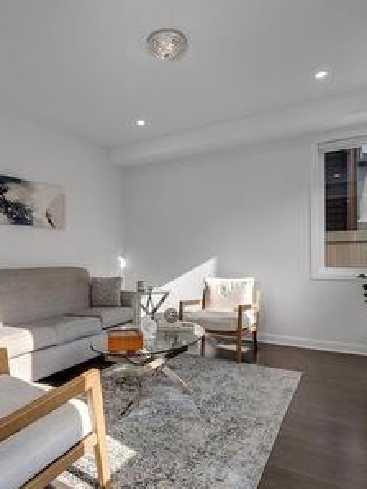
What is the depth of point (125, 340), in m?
2.422
